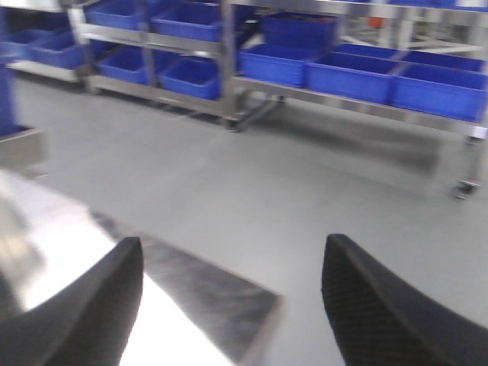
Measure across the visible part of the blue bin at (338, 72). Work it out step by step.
Physical span ≈ 44.6 cm
Edge pixels: (307, 67), (392, 83)
Span in the image = sqrt((392 - 307)^2 + (83 - 67)^2) = 86 px
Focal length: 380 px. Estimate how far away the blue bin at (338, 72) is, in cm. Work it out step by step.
Distance = focal length * physical span / span in the image = 380 * 44.6 / 86 = 197.1 cm
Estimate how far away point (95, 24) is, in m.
2.771
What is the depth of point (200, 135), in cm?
247.0
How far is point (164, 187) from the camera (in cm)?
194.0
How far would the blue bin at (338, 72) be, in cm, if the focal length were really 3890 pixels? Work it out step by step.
Distance = focal length * physical span / span in the image = 3890 * 44.6 / 86 = 2017.4 cm
